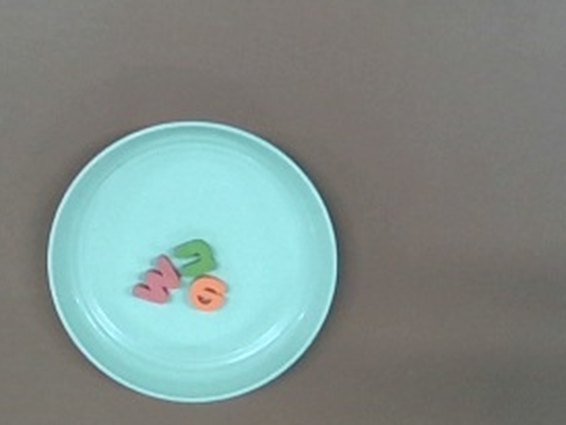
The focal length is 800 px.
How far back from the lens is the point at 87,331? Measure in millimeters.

562 millimeters

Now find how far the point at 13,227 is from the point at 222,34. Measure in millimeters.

201 millimeters

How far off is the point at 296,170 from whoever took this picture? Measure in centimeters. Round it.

54 centimeters

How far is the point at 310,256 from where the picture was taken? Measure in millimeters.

561 millimeters

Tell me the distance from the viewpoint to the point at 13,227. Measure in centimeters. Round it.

56 centimeters

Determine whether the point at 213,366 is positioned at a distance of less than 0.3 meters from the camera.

no

